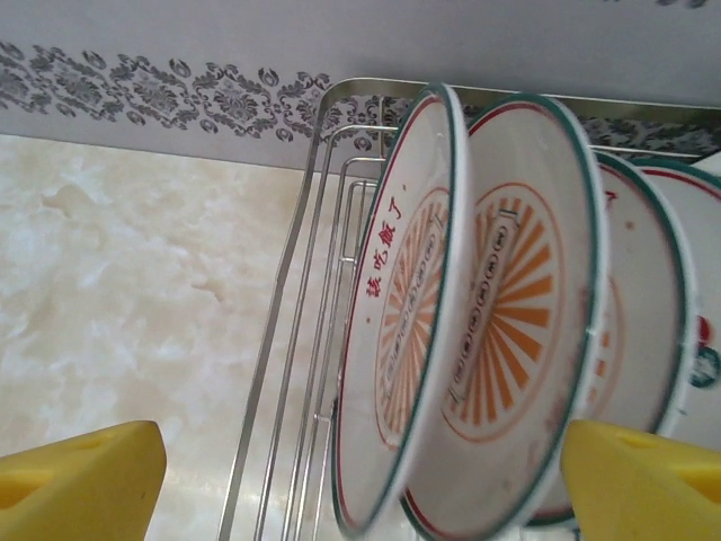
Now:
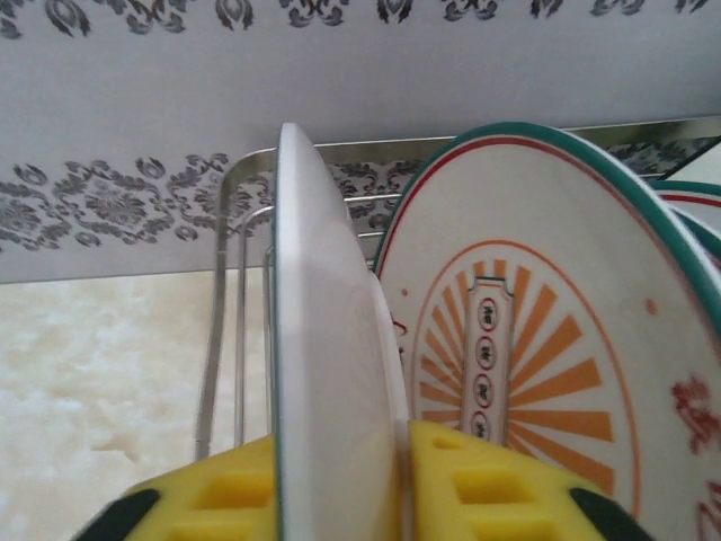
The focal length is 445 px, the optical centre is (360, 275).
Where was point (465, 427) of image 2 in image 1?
[467, 318]
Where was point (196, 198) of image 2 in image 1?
[298, 108]
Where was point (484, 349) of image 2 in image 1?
[491, 264]
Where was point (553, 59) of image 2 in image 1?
[617, 37]
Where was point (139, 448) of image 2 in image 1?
[224, 292]
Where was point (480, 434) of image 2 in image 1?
[473, 323]
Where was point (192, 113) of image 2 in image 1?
[308, 38]
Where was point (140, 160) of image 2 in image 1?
[262, 69]
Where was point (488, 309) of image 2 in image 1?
[501, 234]
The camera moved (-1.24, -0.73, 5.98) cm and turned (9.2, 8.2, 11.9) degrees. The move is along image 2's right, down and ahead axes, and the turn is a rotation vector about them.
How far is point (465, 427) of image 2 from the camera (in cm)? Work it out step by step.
Match in image 1: (467, 318)
Lens distortion: small
With the camera's turn undone = (467, 318) rotated by (-9.2, -8.2, -11.9) degrees = (417, 373)
Shift in y = 373 - 427 = -54 px
Pixels from centre = 373 - 275 = 98 px
Depth = (focal length * move down - pixels from centre * move ahead) / shift = (445 * (-0.73) - 98 * 5.98) / (-54) = (-324.85 - 586.04) / (-54) = -910.89 / (-54) = 16.9 cm
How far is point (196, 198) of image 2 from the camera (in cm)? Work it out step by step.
Match in image 1: (298, 108)
Lens distortion: small
With the camera's turn undone = (298, 108) rotated by (-9.2, -8.2, -11.9) degrees = (210, 203)
Shift in x = 210 - 196 = 14 px
Pixels from centre = 210 - 360 = -150 px
Depth = (focal length * move right - pixels from centre * move ahead) / shift = (445 * (-1.24) - (-150) * 5.98) / 14 = (-551.8 - (-897)) / 14 = 345.2 / 14 = 24.7 cm
